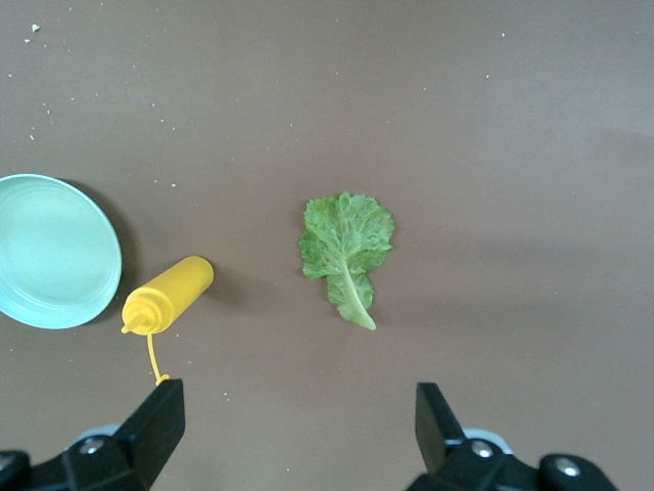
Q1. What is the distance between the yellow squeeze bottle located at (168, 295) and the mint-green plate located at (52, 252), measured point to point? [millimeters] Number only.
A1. 244

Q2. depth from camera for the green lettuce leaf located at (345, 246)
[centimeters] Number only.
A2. 48.0

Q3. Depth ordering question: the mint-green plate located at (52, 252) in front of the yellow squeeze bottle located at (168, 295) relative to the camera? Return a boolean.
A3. False

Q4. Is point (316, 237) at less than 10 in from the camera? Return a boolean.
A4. False

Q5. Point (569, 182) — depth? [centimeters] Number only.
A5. 47.8

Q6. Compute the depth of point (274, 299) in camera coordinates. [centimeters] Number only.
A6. 52.2

